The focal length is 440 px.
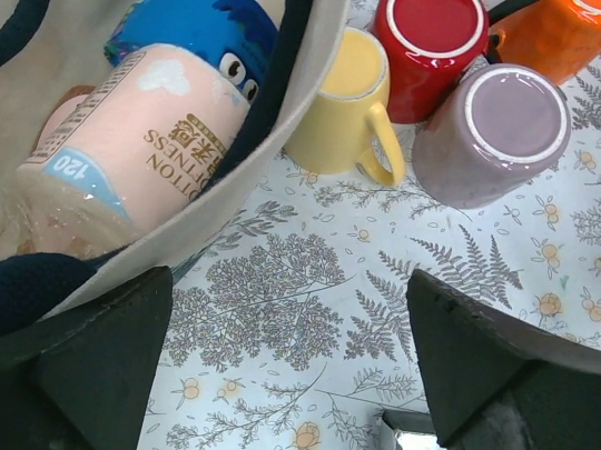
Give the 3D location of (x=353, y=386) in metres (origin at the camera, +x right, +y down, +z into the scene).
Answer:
(0.040, 0.123, 0.333)

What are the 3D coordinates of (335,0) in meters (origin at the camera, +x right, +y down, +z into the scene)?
(0.011, -0.072, 0.138)

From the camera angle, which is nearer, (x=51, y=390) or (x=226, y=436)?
(x=51, y=390)

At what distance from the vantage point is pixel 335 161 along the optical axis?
34.2 cm

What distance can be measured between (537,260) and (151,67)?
327 millimetres

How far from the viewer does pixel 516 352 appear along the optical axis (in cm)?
7.8

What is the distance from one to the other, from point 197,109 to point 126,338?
0.159 meters

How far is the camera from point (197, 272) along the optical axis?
344 millimetres

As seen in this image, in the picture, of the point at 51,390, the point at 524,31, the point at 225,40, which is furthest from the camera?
the point at 524,31

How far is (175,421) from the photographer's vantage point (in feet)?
1.052

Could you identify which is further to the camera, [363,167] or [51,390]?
[363,167]

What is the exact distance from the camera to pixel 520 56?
0.375 metres

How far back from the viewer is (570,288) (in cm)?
35.8

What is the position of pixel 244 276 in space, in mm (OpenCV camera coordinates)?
(-45, 41, 346)

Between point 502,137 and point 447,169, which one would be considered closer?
point 502,137

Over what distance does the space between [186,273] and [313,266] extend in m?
0.101

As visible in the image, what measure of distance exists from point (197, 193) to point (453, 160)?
0.184 m

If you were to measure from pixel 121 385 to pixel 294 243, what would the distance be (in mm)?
251

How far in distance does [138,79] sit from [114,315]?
0.562ft

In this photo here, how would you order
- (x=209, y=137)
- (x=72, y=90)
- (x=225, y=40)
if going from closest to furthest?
(x=209, y=137) < (x=225, y=40) < (x=72, y=90)

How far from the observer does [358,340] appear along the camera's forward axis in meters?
0.340

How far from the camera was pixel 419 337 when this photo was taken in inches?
5.35

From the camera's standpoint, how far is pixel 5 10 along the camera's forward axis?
24.9 centimetres
